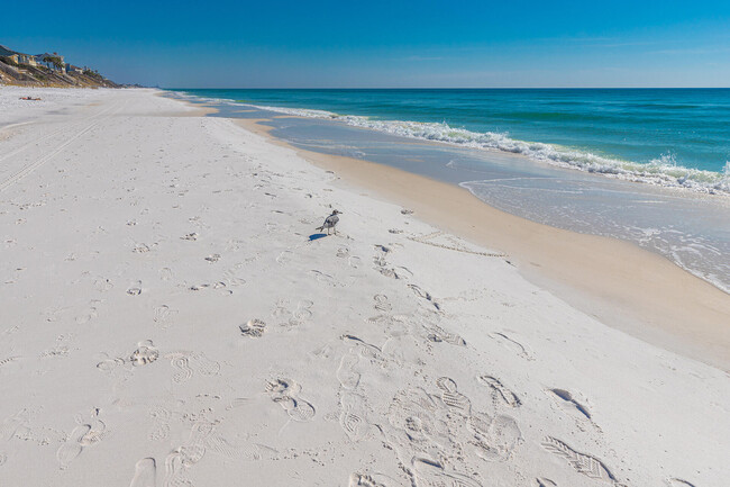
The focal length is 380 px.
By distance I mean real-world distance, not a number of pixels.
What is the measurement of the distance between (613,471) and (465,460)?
0.95 m

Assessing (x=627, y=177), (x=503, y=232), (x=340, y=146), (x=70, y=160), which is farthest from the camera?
(x=340, y=146)

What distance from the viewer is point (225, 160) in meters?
11.1

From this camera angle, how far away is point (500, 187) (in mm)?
11227

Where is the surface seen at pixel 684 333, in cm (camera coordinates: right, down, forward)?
(373, 105, 439)

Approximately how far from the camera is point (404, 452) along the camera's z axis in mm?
2434

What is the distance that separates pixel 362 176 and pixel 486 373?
9.54 meters

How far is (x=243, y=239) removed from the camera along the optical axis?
5617 mm

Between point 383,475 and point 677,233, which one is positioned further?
point 677,233

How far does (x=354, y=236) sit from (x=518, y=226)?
3889 millimetres

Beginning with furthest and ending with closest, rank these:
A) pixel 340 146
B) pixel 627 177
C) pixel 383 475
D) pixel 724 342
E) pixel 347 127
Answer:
pixel 347 127 > pixel 340 146 > pixel 627 177 > pixel 724 342 > pixel 383 475

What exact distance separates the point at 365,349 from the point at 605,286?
4.08 meters

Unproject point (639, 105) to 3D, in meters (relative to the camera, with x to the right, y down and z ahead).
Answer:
(40.17, -20.21, 55.09)

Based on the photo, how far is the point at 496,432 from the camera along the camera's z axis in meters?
2.63

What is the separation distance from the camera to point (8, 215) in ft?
20.4

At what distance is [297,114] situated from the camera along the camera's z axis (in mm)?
38375

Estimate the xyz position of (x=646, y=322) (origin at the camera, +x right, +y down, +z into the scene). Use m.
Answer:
(3.42, 0.96, 4.58)

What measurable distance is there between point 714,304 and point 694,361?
1801mm

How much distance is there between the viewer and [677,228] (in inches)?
306

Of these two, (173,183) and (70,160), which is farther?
(70,160)

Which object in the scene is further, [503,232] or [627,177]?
[627,177]

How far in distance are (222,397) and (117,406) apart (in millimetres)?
696

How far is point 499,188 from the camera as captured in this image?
36.4ft
